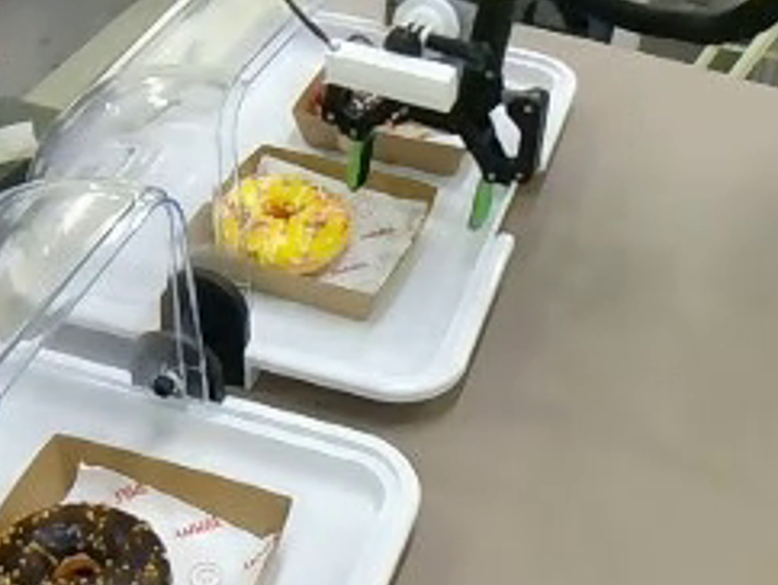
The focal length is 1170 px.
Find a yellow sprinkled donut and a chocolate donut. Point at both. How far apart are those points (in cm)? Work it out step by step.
Yellow sprinkled donut: at (278, 223), depth ≈ 75.8 cm
Chocolate donut: at (78, 570), depth ≈ 55.8 cm
Gap across the image ≈ 22.4 cm
Depth gap = 75.8 - 55.8 = 20.0 cm
Distance = √(gap across the image² + depth gap²) = √(22.4² + 20.0²) = 30.0 cm
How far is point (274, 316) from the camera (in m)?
0.737
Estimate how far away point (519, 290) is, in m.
0.792
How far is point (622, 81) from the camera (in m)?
1.015
